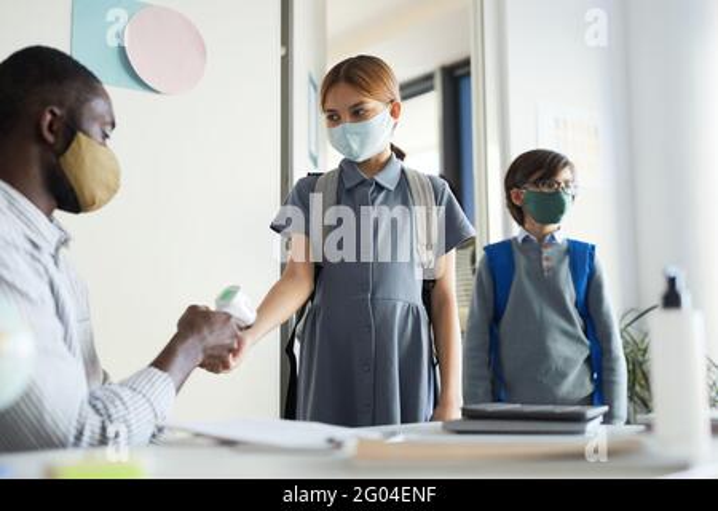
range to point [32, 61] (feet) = 5.8
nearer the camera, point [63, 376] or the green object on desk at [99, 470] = green object on desk at [99, 470]
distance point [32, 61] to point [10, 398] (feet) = 1.7
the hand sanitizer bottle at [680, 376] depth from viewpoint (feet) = 4.7
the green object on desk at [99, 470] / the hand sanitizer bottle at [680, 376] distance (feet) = 2.2
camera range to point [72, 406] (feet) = 5.1
